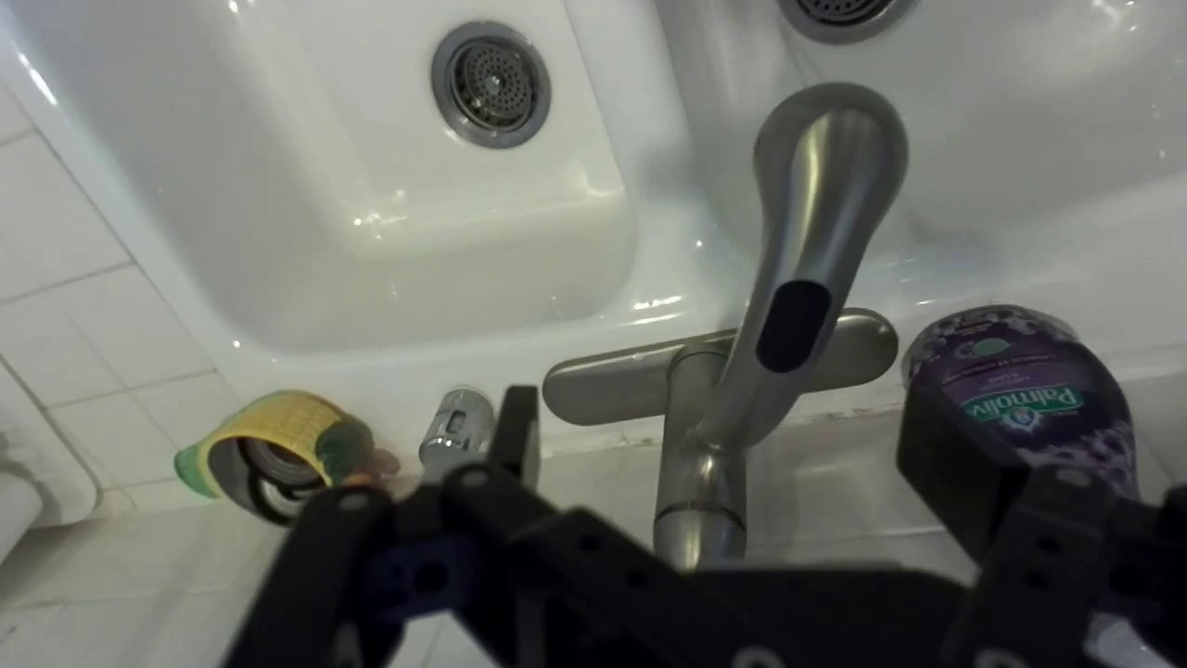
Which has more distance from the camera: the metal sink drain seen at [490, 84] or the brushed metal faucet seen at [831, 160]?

the metal sink drain

